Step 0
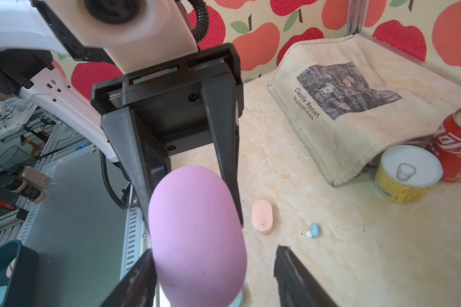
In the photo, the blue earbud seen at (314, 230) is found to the right of the gripper.
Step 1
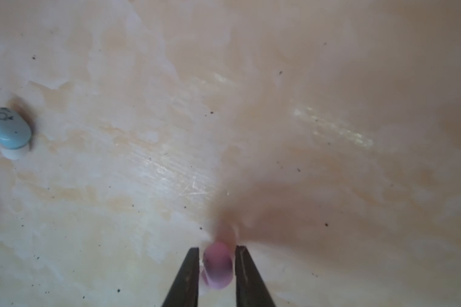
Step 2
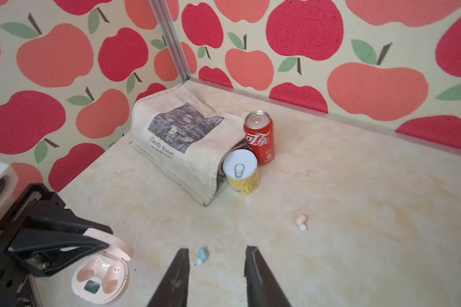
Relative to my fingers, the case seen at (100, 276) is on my left.
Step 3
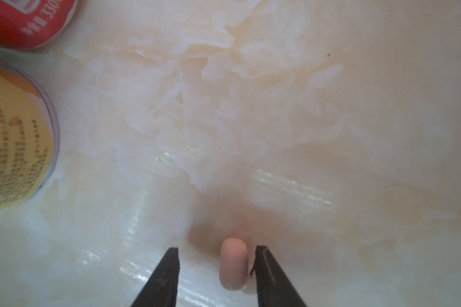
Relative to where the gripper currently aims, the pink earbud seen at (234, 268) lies 0.009 meters to the right and 0.007 meters down.
